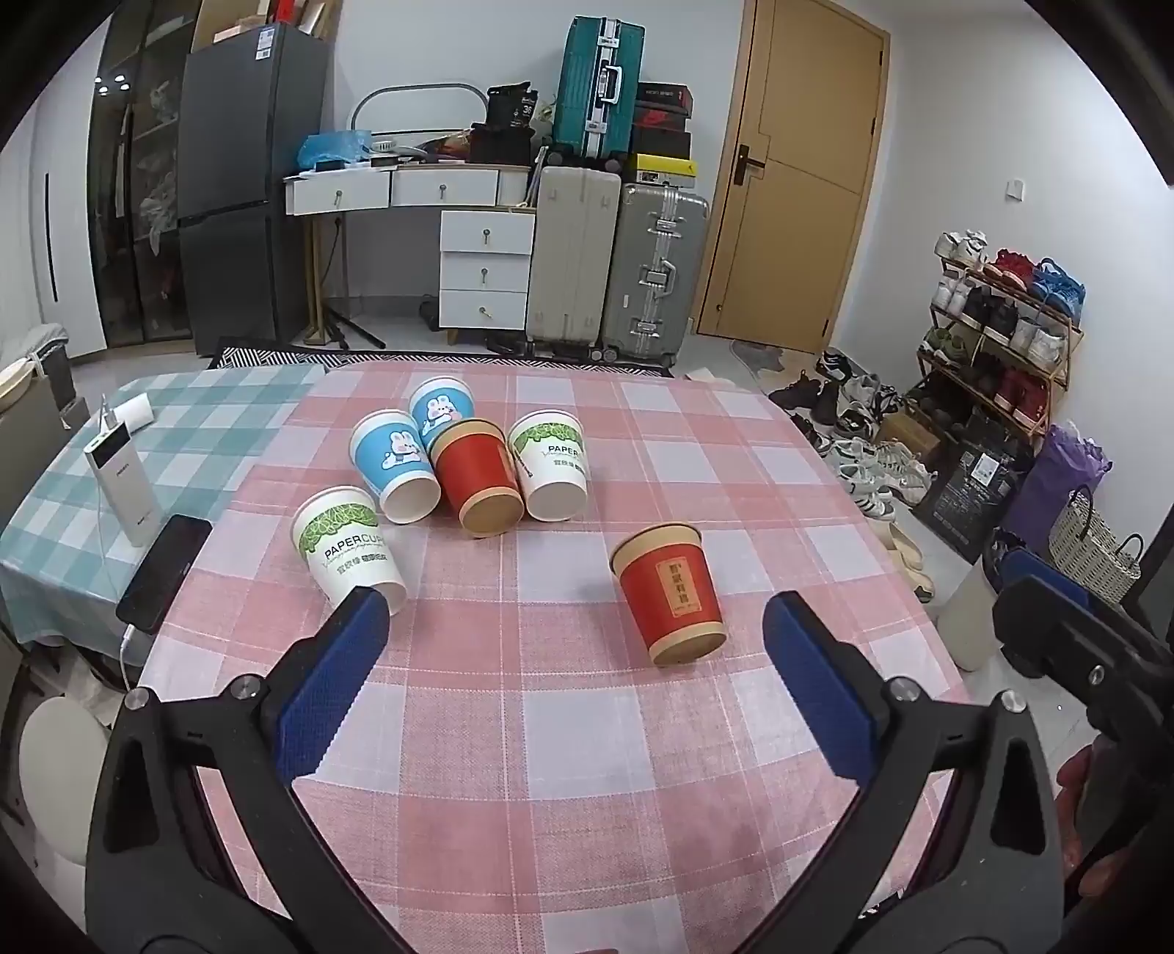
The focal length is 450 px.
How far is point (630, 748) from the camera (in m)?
0.289
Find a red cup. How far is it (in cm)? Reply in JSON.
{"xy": [470, 455], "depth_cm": 42.5}
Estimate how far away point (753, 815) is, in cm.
23.6
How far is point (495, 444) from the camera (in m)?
0.444
